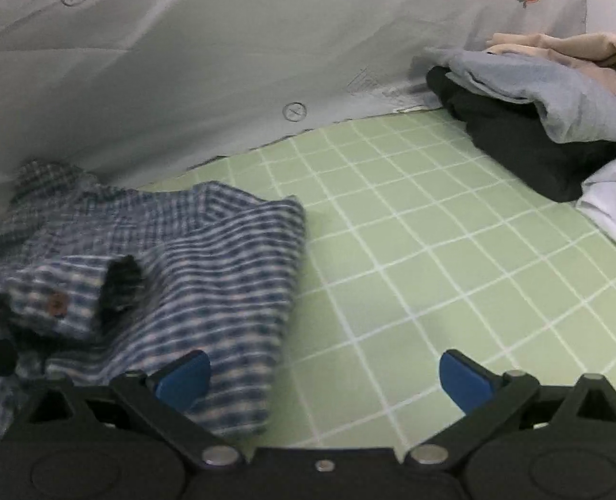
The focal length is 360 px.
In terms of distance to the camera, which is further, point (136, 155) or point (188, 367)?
point (136, 155)

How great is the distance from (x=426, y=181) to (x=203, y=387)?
10.22 inches

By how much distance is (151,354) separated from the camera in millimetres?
157

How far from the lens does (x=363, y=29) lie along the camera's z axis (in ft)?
1.200

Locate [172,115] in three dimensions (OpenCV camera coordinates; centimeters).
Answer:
(-15.2, -15.1, 35.9)

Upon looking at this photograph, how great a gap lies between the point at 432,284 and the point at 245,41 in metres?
0.309

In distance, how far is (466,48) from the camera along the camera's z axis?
16.56 inches

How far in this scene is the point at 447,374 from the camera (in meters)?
0.113

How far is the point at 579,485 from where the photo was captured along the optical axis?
35 mm

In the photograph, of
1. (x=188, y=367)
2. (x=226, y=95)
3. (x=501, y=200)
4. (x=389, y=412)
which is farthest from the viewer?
(x=226, y=95)

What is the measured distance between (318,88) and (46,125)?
0.322m

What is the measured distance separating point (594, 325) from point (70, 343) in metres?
0.320

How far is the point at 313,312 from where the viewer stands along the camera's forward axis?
21.0 cm

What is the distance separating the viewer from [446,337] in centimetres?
18.3

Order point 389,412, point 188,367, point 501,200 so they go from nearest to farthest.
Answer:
point 188,367 < point 389,412 < point 501,200

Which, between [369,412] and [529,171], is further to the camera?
[529,171]

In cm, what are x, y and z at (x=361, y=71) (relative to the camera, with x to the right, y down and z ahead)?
(6.5, -22.7, 40.9)

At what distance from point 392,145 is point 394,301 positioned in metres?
0.217

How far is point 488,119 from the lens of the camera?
0.322 metres

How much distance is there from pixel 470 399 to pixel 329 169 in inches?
10.80

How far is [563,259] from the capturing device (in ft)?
0.703

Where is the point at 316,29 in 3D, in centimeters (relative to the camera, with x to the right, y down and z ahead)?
(0.6, -25.1, 34.9)

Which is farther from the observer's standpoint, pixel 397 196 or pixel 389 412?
pixel 397 196
